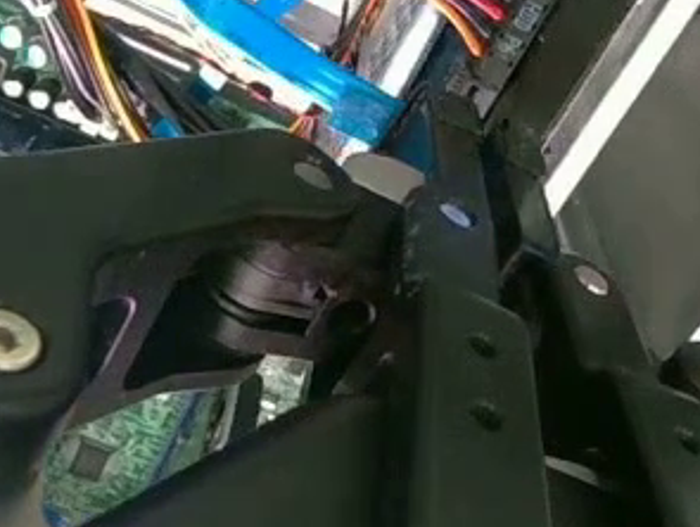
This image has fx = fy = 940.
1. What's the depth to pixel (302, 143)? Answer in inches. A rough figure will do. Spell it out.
five inches
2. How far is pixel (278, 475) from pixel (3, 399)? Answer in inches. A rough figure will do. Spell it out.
one inch
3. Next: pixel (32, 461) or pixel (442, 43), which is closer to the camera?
pixel (32, 461)
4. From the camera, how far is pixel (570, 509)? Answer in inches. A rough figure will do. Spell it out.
four inches
